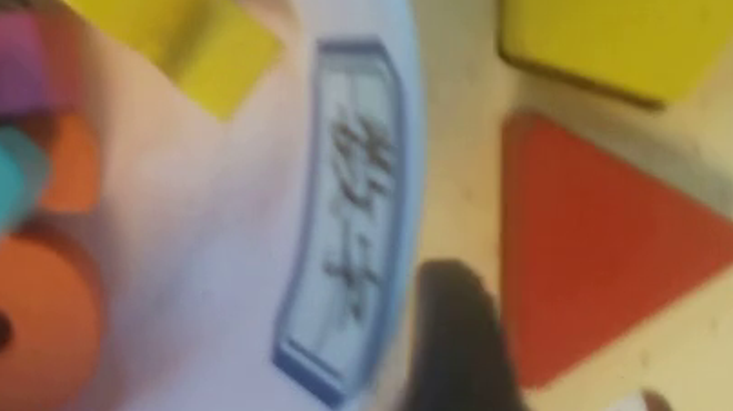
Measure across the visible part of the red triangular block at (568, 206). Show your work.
Real size ~ 3.3 cm
Edges: (511, 118), (642, 321)
Apparent size = sqrt((642 - 511)**2 + (321 - 118)**2) = 242 px
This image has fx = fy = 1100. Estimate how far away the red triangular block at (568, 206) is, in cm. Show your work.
Distance from the camera = focal length * real size / apparent size = 1100 * 3.3 / 242 = 15.0 cm
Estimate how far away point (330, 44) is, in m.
0.127
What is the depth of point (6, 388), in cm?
14.5
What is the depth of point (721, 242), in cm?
15.0
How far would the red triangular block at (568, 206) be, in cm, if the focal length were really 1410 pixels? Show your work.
Distance from the camera = focal length * real size / apparent size = 1410 * 3.3 / 242 = 19.2 cm
